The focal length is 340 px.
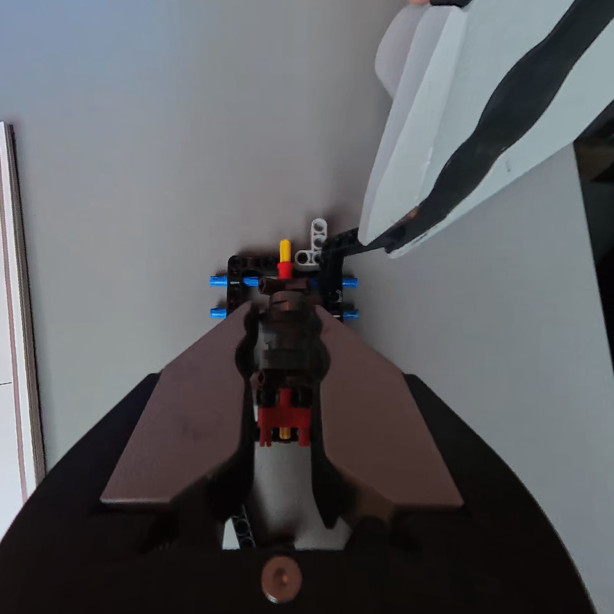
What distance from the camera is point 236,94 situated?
7.74 inches

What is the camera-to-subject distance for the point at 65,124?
18.3 centimetres

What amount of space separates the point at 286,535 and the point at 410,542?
0.388 ft

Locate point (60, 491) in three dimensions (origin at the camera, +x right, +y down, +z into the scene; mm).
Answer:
(-47, 35, 59)

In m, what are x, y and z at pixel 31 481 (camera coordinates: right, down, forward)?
(-0.125, 0.080, 0.140)

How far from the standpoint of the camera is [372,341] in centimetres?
17.5

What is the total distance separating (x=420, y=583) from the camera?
0.153ft

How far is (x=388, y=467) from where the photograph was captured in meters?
0.07

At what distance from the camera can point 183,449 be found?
0.227 feet

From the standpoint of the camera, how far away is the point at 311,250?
169 mm

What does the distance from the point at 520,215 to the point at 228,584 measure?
215mm

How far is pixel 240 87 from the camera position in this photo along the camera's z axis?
7.79 inches

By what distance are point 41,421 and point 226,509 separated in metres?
0.14

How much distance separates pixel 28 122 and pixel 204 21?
0.11m

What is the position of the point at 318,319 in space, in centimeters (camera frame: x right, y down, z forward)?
(0.3, 0.5, 12.0)

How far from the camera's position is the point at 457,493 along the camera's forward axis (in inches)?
2.53
